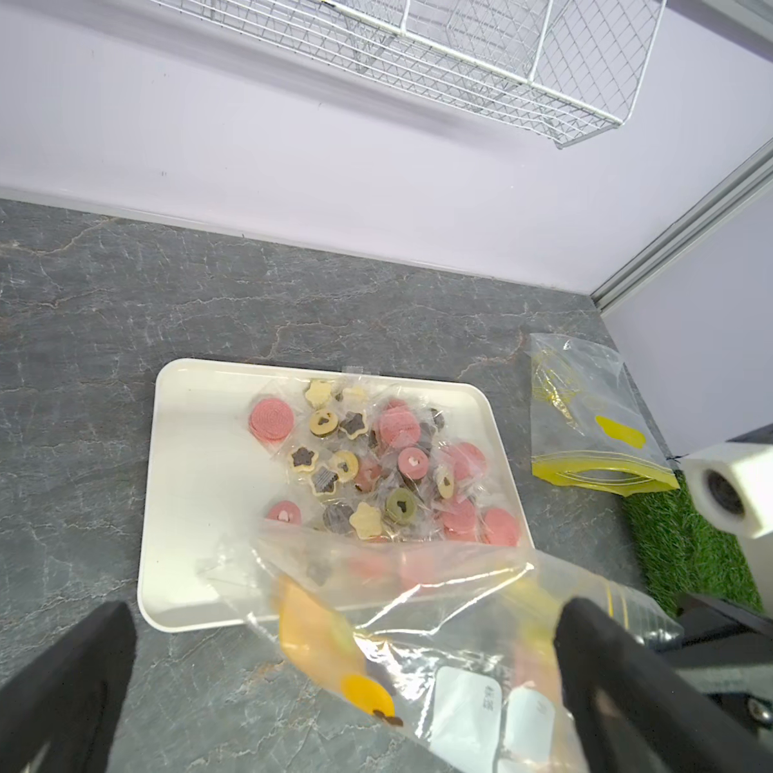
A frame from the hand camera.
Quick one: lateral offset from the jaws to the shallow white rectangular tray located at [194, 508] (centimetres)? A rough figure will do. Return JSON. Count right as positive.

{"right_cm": -12}

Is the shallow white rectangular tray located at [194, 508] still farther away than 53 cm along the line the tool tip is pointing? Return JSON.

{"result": false}

